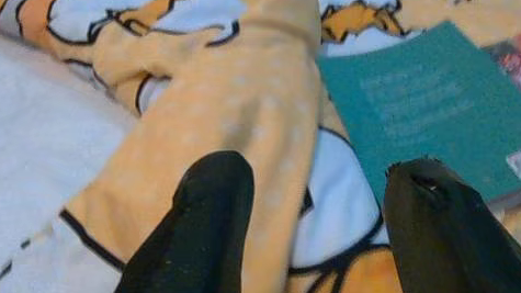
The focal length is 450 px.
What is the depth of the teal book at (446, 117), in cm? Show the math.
Real size ≈ 13.5 cm
Edges: (359, 157), (516, 87)
Apparent size = √((516 - 359)² + (157 - 87)²) = 172 px
Distance = focal length × real size / apparent size = 450 × 13.5 / 172 = 35.3 cm
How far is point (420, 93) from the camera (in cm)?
37.0
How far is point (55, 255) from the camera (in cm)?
27.3
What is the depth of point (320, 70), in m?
0.406
